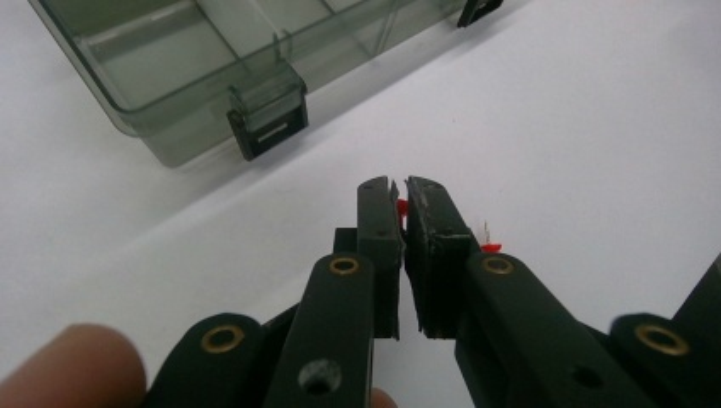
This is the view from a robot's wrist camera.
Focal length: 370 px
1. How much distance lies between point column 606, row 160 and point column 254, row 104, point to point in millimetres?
~162 mm
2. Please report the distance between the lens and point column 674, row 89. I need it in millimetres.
~198 mm
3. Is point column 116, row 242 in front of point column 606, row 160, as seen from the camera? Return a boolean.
true
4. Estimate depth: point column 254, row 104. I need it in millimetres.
~110 mm
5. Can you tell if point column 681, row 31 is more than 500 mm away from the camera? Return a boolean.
false
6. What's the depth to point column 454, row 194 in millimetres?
~152 mm
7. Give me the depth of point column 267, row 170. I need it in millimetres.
~139 mm
